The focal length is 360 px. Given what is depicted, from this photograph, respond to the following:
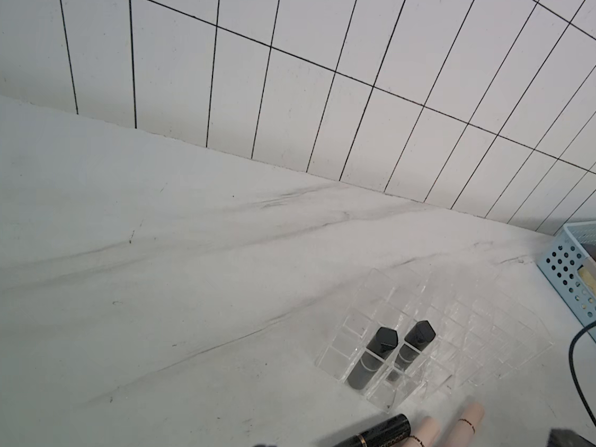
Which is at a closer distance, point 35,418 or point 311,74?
point 35,418

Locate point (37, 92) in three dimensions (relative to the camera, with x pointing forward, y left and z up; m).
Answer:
(0.499, 0.274, 0.132)

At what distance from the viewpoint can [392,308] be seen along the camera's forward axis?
395 mm

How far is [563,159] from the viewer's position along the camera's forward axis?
51.8cm

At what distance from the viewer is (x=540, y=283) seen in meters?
0.50

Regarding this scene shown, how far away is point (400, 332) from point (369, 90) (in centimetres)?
29.3

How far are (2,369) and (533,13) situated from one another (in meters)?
0.59

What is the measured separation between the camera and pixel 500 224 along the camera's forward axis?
581 mm

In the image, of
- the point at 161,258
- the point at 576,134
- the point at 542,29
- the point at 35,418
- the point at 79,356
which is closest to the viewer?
the point at 35,418

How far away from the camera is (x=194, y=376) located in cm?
30.8

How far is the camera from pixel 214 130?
51.8 centimetres

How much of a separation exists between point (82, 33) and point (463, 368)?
526 millimetres

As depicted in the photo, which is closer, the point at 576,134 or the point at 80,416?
the point at 80,416

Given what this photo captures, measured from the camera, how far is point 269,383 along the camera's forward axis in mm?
314

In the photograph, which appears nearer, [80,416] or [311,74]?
[80,416]

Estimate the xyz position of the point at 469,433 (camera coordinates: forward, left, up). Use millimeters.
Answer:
(300, -162, -189)

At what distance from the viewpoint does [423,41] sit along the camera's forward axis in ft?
1.41

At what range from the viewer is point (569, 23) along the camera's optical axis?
1.312ft

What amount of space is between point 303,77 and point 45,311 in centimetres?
33.6

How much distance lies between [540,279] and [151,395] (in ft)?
1.78

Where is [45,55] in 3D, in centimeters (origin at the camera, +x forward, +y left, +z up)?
(47.4, 25.1, 16.2)

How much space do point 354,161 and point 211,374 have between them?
0.34m

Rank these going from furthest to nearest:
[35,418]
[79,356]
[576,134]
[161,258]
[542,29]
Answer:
[576,134]
[542,29]
[161,258]
[79,356]
[35,418]
